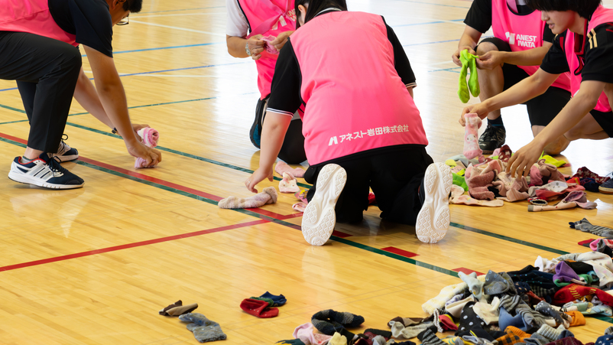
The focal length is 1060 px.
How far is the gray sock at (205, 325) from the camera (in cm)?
270.9
